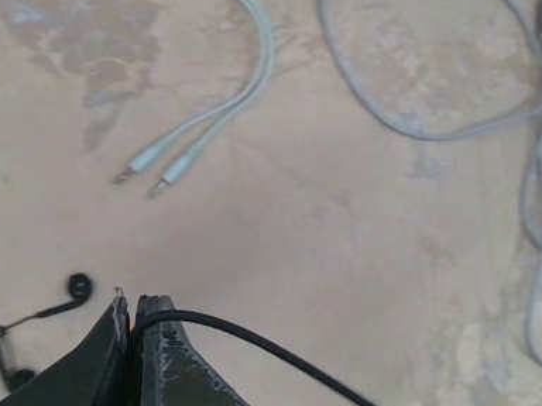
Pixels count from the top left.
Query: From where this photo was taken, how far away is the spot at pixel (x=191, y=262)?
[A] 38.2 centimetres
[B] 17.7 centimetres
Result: [A]
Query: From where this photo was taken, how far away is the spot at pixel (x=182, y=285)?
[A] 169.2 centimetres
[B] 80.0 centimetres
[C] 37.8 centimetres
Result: [C]
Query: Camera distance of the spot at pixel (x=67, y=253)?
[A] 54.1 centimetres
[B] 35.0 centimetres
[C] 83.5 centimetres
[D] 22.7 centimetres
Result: [B]
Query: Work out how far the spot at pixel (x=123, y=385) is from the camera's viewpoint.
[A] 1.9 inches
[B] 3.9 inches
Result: [B]
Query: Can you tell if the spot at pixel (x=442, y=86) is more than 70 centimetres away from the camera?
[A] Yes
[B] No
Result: [B]
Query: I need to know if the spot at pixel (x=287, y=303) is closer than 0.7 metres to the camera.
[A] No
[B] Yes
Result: [B]
